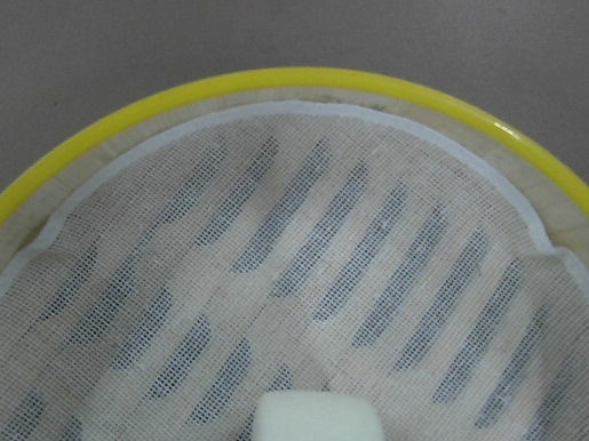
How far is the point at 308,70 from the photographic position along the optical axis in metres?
0.150

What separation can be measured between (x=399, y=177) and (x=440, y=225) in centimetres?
2.2

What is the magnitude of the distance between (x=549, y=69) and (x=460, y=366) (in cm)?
13.2

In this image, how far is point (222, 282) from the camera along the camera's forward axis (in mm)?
175

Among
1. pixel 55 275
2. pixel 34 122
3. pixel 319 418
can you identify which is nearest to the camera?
pixel 319 418

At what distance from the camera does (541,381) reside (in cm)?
17.8

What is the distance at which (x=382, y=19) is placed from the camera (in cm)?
22.4

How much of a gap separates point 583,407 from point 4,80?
24.1 cm

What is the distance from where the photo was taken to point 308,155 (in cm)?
18.0

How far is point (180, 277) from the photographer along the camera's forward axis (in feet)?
0.572

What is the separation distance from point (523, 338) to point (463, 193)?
52 millimetres

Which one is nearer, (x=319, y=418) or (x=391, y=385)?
(x=319, y=418)

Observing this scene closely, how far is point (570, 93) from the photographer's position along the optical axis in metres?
0.225

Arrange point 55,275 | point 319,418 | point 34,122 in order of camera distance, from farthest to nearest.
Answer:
point 34,122, point 55,275, point 319,418

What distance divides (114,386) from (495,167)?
13.8 centimetres

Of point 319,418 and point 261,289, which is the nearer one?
point 319,418

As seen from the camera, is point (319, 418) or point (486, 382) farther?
point (486, 382)

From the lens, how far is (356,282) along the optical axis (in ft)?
0.591

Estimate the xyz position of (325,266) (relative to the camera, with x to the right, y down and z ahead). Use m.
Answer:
(0.010, 0.016, 0.180)

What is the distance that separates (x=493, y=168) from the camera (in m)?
0.168

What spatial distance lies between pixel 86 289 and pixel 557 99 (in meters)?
0.199

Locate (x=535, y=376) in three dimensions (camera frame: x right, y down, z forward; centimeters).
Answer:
(7.9, 5.1, 17.8)

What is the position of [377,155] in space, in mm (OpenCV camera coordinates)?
(28, -22, 178)
